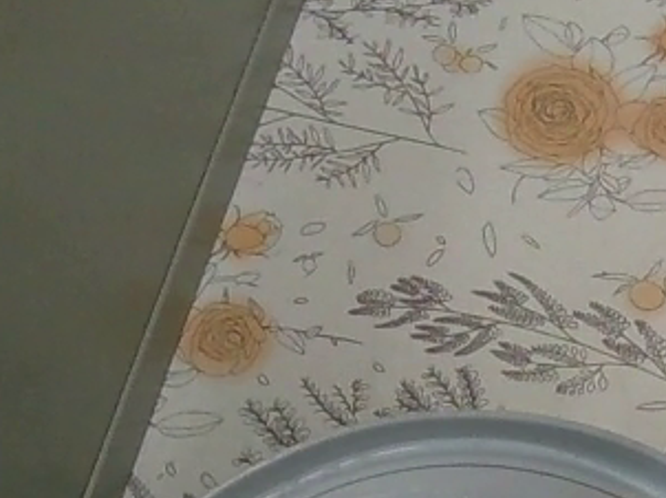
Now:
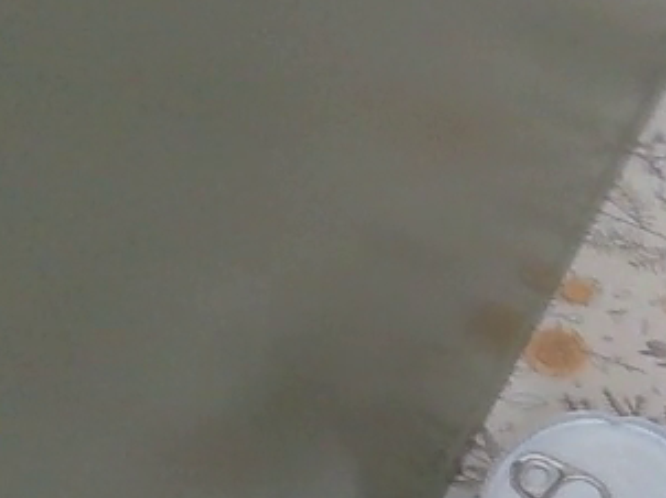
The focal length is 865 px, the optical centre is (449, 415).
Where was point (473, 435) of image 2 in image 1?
[118, 492]
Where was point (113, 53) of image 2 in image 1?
out of view
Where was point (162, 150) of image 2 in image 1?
out of view
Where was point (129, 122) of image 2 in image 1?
out of view
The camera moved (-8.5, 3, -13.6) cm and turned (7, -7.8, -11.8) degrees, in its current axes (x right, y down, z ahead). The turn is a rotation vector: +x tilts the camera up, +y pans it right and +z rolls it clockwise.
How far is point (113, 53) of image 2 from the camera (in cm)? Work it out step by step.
Same point in image 1: out of view, so can't triangulate
Depth by eye ≈ 12.2 cm
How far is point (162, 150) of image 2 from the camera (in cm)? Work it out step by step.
Same point in image 1: out of view, so can't triangulate
Depth by eye ≈ 13.9 cm
